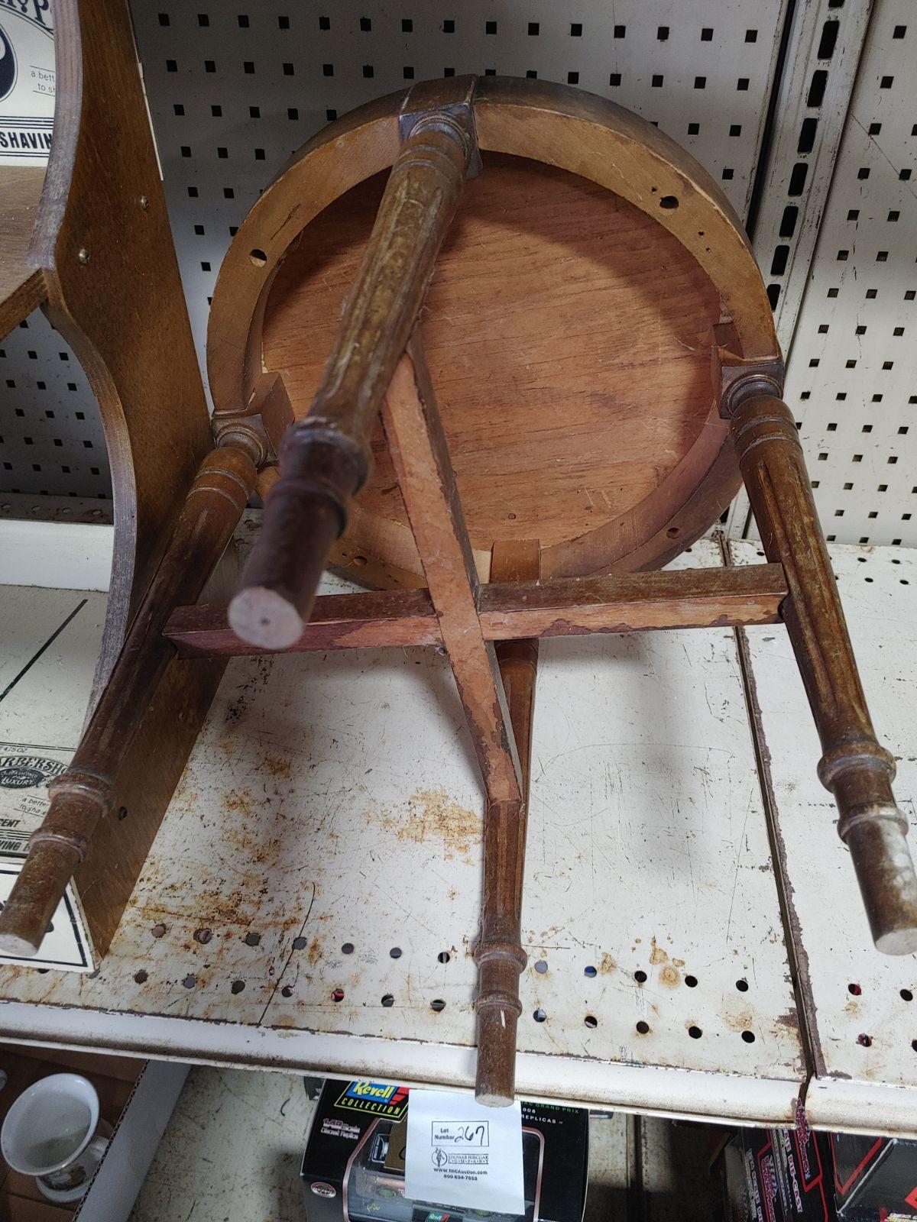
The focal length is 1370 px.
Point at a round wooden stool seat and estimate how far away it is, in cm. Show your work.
Location: (523, 330)
Edge pixels: (258, 208), (723, 423)
Span in pixels = √((723 - 258)² + (423 - 208)²) = 512 px
Real span ≈ 32.8 cm
Depth = focal length × real span / span in pixels = 1370 × 32.8 / 512 = 87.8 cm
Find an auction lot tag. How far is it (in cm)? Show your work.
Location: (464, 1152)
Edge pixels: (409, 1106), (525, 1204)
Span in pixels = √((525 - 409)² + (1204 - 1106)²) = 152 px
Real span ≈ 9.4 cm
Depth = focal length × real span / span in pixels = 1370 × 9.4 / 152 = 84.7 cm
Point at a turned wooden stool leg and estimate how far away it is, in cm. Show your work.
Location: (356, 380)
Edge pixels: (258, 644), (468, 87)
Span in pixels = √((468 - 258)² + (644 - 87)²) = 595 px
Real span ≈ 25.4 cm
Depth = focal length × real span / span in pixels = 1370 × 25.4 / 595 = 58.5 cm
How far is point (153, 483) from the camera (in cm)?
87.1
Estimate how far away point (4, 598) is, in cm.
104.4
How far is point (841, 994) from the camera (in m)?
0.807
